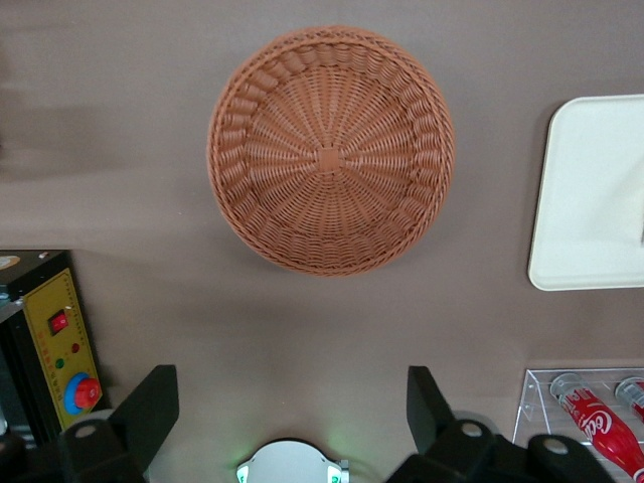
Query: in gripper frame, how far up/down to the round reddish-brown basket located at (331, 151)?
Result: Up: 11.6 cm
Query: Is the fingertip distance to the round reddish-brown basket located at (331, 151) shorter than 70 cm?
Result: Yes
